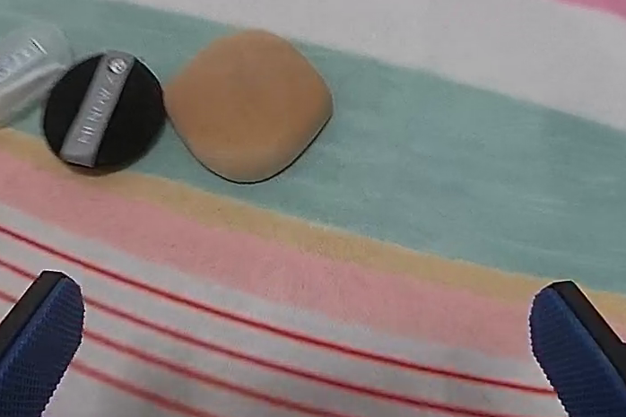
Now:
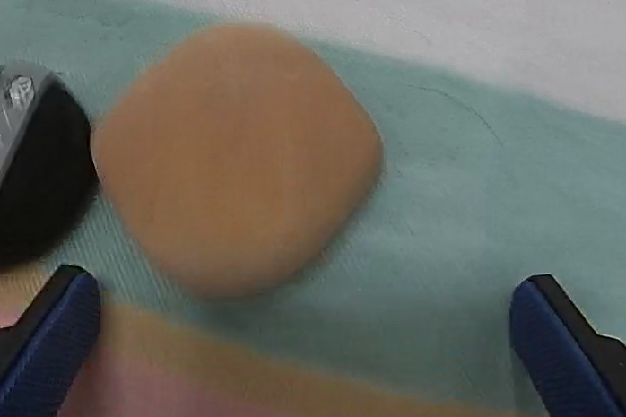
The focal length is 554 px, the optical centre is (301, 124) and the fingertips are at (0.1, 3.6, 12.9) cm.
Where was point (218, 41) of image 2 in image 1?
[237, 42]
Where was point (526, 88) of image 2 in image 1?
[431, 70]
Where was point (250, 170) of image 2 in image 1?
[258, 110]
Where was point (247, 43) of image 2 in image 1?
[255, 43]
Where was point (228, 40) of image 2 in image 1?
[243, 42]
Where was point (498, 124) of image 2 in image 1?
[408, 90]
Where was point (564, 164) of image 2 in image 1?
[450, 114]
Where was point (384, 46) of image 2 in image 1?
[338, 45]
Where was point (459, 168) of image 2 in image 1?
[380, 114]
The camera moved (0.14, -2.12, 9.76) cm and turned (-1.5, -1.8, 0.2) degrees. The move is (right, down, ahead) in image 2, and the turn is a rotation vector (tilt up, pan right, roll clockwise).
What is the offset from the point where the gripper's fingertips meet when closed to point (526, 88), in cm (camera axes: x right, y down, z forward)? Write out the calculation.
In image 1: (431, 70)
Lens distortion: too large to triangulate
Estimated depth ≈ 14.8 cm
Right of the camera ≈ 6.4 cm
Down from the camera ≈ -1.0 cm
From the fingertips = (right, down, depth) − fingertips = (6.4, -1.0, 14.8) − (0.1, 3.6, 12.9) = (6.3, -4.6, 1.9) cm
Would closing now pinch that exact spot? no
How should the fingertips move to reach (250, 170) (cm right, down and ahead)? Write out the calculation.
In image 1: (258, 110)
Lens distortion: small
Corrected for the turn = (258, 110) rotated by (1.5, 1.8, -0.2) degrees = (275, 96)
Disparity in y = 96 − 170 = -74 px
Pixels from centre = 96 − 124 = -28 px
Depth = (focal length × move down − pixels from centre × move ahead) / disparity = (554 × (-2.12) − (-28) × 9.76) / (-74) = (-1174.48 − (-273.28)) / (-74) = -901.2 / (-74) = 12.2 cm
Right of the camera = (x − centre x) × depth / focal length = (250 − 301) × 12.2 / 554 = -1.1 cm
Down from the camera = (y − centre y) × depth / focal length = (170 − 124) × 12.2 / 554 = 1.0 cm
From the fingertips = (right, down, depth) − fingertips = (-1.1, 1.0, 12.2) − (0.1, 3.6, 12.9) = (-1.2, -2.6, -0.7) cm
Would closing now pinch that exact spot? no
